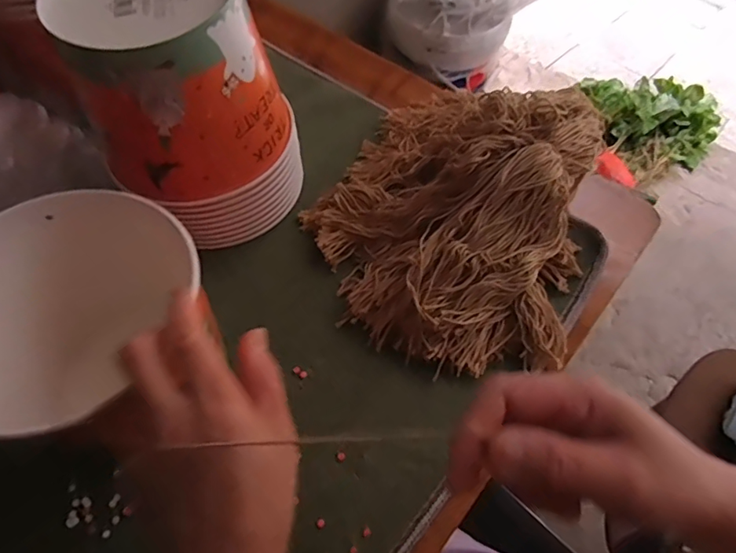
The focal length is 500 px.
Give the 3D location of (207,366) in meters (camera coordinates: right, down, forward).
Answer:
(-0.079, 0.044, 0.251)

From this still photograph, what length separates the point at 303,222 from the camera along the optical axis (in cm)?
48.2

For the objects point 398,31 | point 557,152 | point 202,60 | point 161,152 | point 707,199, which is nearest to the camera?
point 202,60

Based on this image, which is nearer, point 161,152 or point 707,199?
point 161,152

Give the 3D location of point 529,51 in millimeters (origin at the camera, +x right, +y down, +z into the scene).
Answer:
(561, -782, 1754)

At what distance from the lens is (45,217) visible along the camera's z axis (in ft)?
1.130

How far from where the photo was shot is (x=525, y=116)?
1.415 feet

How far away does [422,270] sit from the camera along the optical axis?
40.4 cm

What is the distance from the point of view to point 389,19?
1.216m

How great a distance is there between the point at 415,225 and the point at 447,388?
14.1cm

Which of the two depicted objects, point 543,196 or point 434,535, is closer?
point 434,535

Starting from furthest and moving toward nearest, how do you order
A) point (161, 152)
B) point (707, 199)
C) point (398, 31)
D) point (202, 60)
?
point (707, 199), point (398, 31), point (161, 152), point (202, 60)

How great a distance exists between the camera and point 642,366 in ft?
3.698

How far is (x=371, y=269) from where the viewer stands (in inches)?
17.53

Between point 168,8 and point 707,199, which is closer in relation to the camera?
point 168,8

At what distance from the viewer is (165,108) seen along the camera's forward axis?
34.6cm

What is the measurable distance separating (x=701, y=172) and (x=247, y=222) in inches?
55.58

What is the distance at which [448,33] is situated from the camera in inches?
44.68

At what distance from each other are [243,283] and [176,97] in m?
0.173

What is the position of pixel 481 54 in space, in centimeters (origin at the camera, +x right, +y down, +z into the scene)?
(28.0, -54.8, 124.9)

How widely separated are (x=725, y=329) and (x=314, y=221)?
1150 millimetres

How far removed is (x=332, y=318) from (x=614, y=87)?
1335mm

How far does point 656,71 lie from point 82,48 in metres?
2.106
